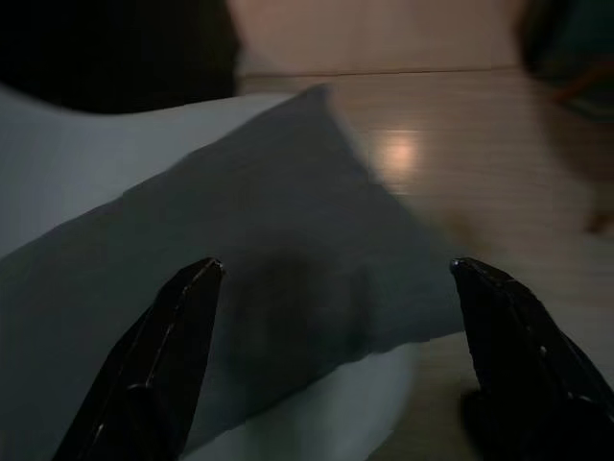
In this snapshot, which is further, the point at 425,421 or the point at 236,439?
the point at 425,421

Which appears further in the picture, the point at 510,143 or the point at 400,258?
the point at 510,143

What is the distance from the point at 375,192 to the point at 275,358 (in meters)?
0.147

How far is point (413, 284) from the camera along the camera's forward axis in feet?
0.916

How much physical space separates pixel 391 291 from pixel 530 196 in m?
0.701

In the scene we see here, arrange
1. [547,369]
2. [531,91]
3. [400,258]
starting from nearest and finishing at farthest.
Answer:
1. [547,369]
2. [400,258]
3. [531,91]

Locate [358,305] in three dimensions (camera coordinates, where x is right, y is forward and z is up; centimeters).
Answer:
(3.2, 28.1, -5.4)

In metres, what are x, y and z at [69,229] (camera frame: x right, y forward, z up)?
(-0.220, 0.352, 0.001)

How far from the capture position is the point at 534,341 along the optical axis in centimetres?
7.5

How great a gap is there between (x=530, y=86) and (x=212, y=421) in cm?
102.2

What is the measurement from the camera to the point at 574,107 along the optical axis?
0.905 meters

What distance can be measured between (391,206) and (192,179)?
0.176 meters

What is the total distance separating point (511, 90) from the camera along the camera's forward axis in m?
0.955

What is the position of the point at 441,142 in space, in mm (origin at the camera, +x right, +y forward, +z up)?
(301, 919, 204)

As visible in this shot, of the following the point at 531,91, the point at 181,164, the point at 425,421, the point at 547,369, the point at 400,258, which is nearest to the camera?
the point at 547,369

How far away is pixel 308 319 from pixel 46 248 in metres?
0.248

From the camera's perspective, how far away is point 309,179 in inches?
13.06

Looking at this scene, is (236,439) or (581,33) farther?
(581,33)

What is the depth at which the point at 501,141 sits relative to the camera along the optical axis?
2.941ft

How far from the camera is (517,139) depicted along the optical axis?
0.891m

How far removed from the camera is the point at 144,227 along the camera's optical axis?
32.8cm

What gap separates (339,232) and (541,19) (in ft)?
2.991

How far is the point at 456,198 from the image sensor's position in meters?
0.857
